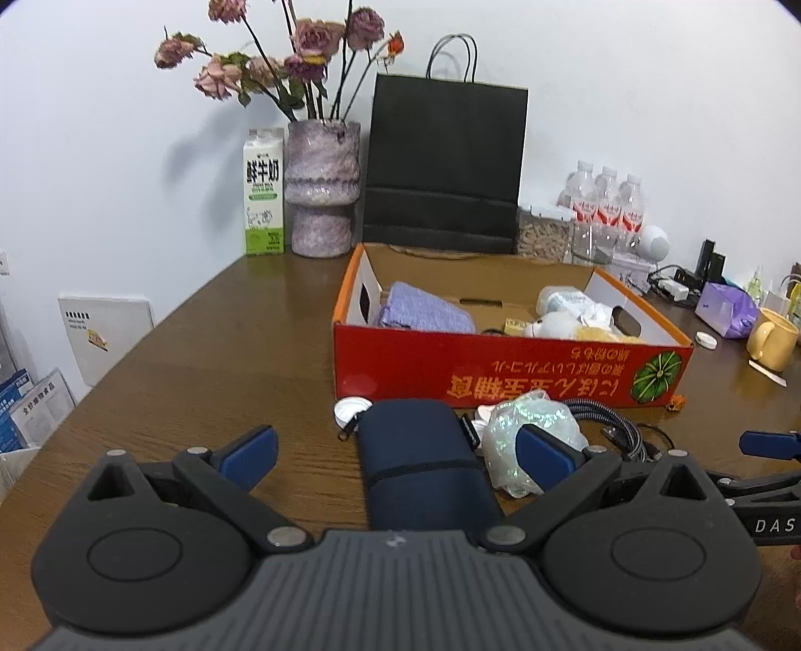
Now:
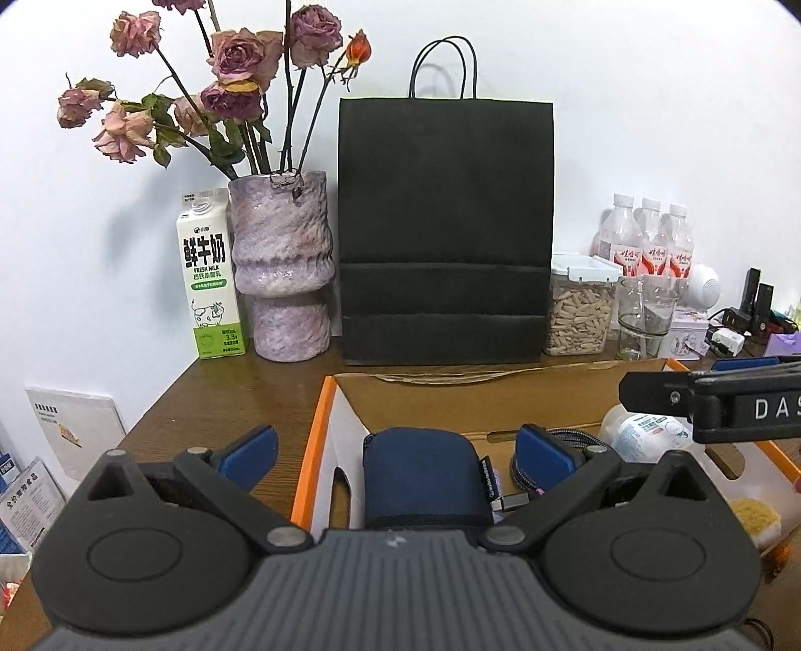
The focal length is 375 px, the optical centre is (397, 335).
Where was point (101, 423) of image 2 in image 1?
[132, 324]
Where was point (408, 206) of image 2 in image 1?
[418, 151]
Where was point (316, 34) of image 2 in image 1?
[367, 30]
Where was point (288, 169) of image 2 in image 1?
[336, 118]
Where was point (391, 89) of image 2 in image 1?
[414, 70]
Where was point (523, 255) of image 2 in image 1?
[498, 193]
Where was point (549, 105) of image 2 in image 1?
[525, 91]
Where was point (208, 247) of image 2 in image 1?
[266, 168]
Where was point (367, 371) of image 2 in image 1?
hidden
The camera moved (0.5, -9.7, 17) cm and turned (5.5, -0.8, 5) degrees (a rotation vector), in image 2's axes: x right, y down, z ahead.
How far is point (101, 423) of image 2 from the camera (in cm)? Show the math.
In image 1: (132, 324)
Lens distortion: too large to triangulate
Depth by eye ≈ 67.2 cm
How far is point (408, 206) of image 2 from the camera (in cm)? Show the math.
In image 1: (418, 151)
Lens distortion: too large to triangulate
Depth by eye ≈ 40.7 cm
